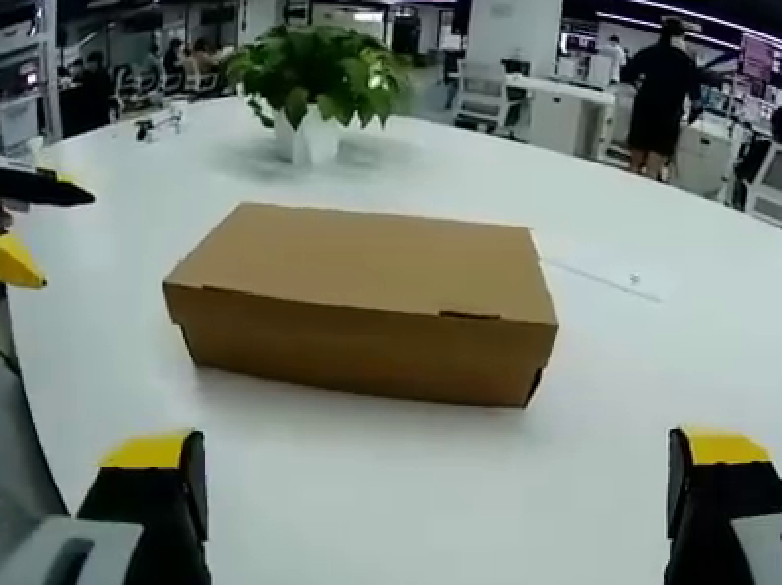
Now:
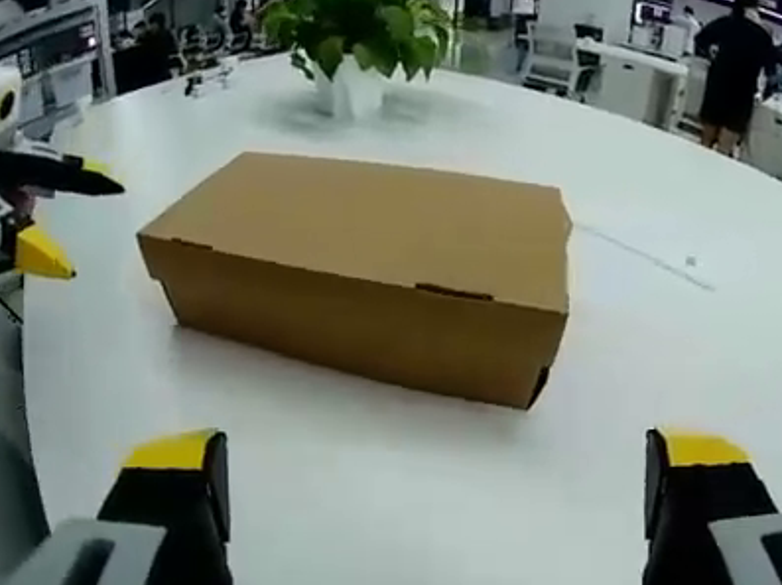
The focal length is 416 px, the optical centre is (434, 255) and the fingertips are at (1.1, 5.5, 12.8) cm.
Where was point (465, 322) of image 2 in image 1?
[476, 339]
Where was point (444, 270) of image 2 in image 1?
[453, 299]
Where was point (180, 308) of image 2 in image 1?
[199, 350]
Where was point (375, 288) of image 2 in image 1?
[397, 318]
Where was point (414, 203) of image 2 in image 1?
[415, 248]
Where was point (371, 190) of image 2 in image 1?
[375, 237]
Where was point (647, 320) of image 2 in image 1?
[606, 330]
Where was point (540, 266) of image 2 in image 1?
[527, 291]
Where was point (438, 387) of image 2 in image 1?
[445, 397]
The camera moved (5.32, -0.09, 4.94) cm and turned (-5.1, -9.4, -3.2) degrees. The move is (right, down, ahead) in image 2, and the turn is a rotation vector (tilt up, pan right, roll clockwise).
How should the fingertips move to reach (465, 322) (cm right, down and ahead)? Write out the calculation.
Same point in image 1: (476, 339)
Lens distortion: small
Without the rotation = (476, 339) rotated by (5.1, 9.4, 3.2) degrees = (542, 307)
Shift in x = 542 - 465 = 77 px
Pixels from centre = 542 - 434 = 108 px
Depth = (focal length * move right - pixels from centre * move ahead) / shift = (416 * 5.32 - 108 * 4.94) / 77 = (2213.12 - 533.52) / 77 = 1679.6 / 77 = 21.8 cm
Right of the camera = (x - centre x) * depth / focal length = (465 - 434) * 21.8 / 416 = 1.6 cm
Down from the camera = (y - centre y) * depth / focal length = (322 - 255) * 21.8 / 416 = 3.5 cm
From the fingertips = (right, down, depth) - fingertips = (1.6, 3.5, 21.8) - (1.1, 5.5, 12.8) = (0.5, -2.0, 9.0) cm
If I closed now, would that point be between the fingertips? no
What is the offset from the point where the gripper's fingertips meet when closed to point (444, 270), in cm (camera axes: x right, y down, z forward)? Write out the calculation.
Same point in image 1: (453, 299)
Lens distortion: small
Without the rotation = (453, 299) rotated by (5.1, 9.4, 3.2) degrees = (521, 265)
Shift in x = 521 - 444 = 77 px
Pixels from centre = 521 - 434 = 87 px
Depth = (focal length * move right - pixels from centre * move ahead) / shift = (416 * 5.32 - 87 * 4.94) / 77 = (2213.12 - 429.78) / 77 = 1783.34 / 77 = 23.2 cm
Right of the camera = (x - centre x) * depth / focal length = (444 - 434) * 23.2 / 416 = 0.6 cm
Down from the camera = (y - centre y) * depth / focal length = (270 - 255) * 23.2 / 416 = 0.8 cm
From the fingertips = (right, down, depth) - fingertips = (0.6, 0.8, 23.2) - (1.1, 5.5, 12.8) = (-0.5, -4.7, 10.4) cm
If I closed now, would that point be between the fingertips? no
